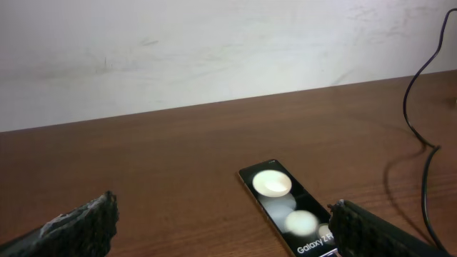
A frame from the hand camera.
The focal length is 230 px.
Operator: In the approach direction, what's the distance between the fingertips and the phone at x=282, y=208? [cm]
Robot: 15.3 cm.
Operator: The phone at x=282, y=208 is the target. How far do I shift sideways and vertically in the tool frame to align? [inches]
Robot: 2.7 in right; 5.9 in down.
